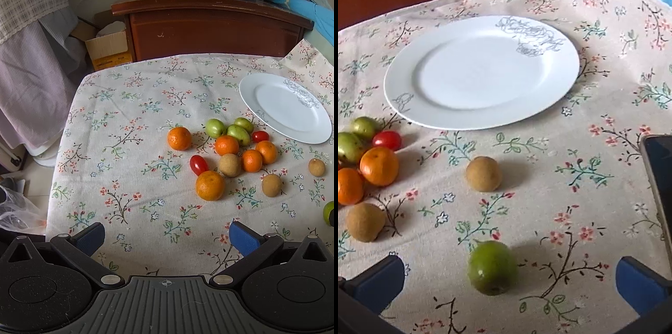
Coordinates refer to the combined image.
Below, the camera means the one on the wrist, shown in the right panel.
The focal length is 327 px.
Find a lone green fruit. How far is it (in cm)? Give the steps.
Location: (492, 267)
Opposite edges: (491, 240), (491, 295)
Size in pixels = 295 - 240 = 55 px
Real size ≈ 3.3 cm
Distance from the camera = focal length * real size / size in pixels = 327 * 3.3 / 55 = 19.6 cm
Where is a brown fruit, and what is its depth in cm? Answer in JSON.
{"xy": [483, 173], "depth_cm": 22.9}
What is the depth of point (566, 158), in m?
0.257
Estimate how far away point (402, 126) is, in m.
0.297
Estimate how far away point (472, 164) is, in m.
0.233
